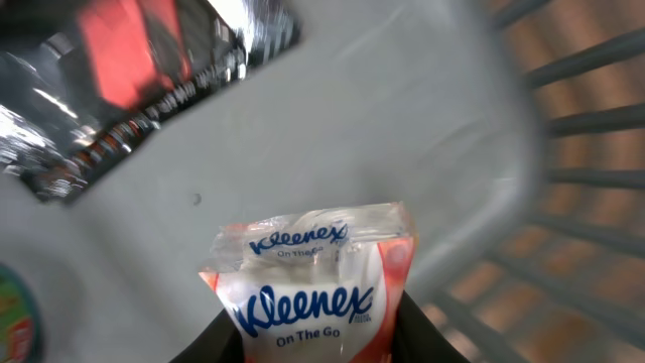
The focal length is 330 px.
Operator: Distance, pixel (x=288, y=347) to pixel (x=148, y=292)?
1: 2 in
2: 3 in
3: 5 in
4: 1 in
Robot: 3
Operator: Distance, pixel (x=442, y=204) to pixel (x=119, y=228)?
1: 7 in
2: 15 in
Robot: 1
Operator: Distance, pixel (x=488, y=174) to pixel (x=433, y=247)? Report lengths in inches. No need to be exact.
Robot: 2 in
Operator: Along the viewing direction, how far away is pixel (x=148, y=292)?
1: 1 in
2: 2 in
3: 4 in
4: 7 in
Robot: 4
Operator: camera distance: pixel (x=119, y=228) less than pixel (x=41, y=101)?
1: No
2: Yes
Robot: 1
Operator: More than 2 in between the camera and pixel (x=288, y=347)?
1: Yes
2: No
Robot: 1
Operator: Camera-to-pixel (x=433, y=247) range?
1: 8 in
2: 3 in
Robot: 1
